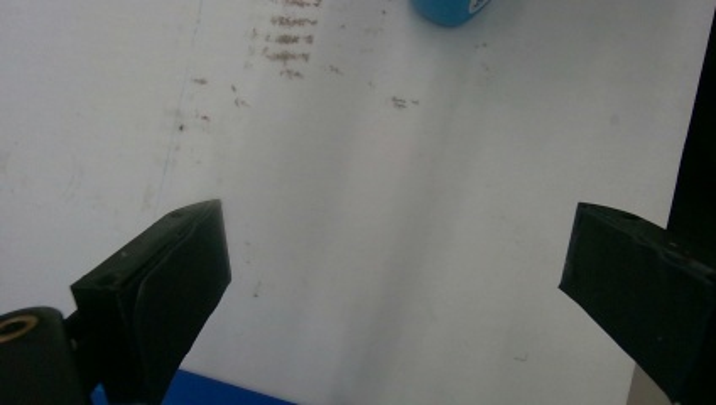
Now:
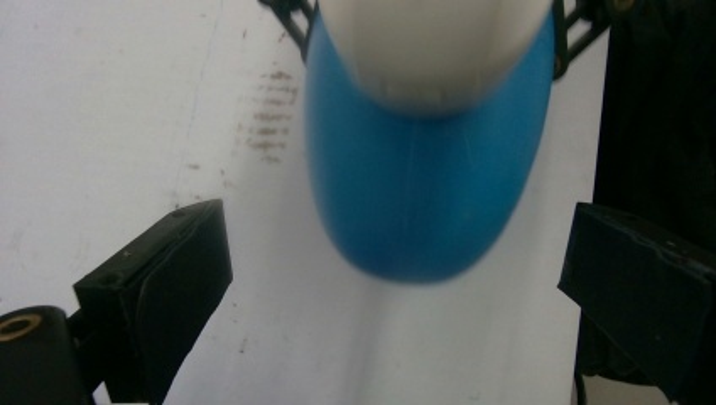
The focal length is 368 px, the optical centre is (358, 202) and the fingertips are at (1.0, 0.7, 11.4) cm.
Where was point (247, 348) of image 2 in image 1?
[262, 292]
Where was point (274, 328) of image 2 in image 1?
[292, 272]
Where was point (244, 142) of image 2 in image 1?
[259, 52]
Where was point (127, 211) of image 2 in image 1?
[125, 133]
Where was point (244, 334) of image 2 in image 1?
[258, 277]
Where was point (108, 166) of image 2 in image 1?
[102, 78]
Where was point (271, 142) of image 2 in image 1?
[291, 53]
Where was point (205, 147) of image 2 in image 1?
[212, 59]
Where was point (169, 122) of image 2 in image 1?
[171, 25]
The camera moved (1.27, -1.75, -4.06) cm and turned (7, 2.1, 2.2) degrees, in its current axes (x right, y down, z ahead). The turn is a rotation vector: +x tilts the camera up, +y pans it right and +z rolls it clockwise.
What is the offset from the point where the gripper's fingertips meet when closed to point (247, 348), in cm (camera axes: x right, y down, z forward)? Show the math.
Same point in image 1: (262, 292)
Lens distortion: small
Without the rotation = (262, 292) rotated by (-7, -2.1, -2.2) degrees = (248, 347)
Parallax in x = 248 − 247 = 1 px, too small to triangulate
Depth by eye ≈ 25.4 cm
Right of the camera = (x − centre x) × depth / focal length = (247 − 358) × 25.4 / 368 = -7.7 cm
Down from the camera = (y − centre y) × depth / focal length = (348 − 202) × 25.4 / 368 = 10.1 cm
Offset = (right, down, depth) − fingertips = (-7.7, 10.1, 25.4) − (1.0, 0.7, 11.4) = (-8.7, 9.4, 14.0) cm
Is that point where the fingertips would close? no
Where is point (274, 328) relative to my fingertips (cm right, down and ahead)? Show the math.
Same point in image 1: (292, 272)
Lens distortion: small
Without the rotation = (292, 272) rotated by (-7, -2.1, -2.2) degrees = (279, 324)
Parallax in x = 279 − 274 = 5 px, too small to triangulate
Depth by eye ≈ 25.5 cm
Right of the camera = (x − centre x) × depth / focal length = (274 − 358) × 25.5 / 368 = -5.8 cm
Down from the camera = (y − centre y) × depth / focal length = (328 − 202) × 25.5 / 368 = 8.7 cm
Offset = (right, down, depth) − fingertips = (-5.8, 8.7, 25.5) − (1.0, 0.7, 11.4) = (-6.8, 8.0, 14.1) cm
Is that point where the fingertips would close? no
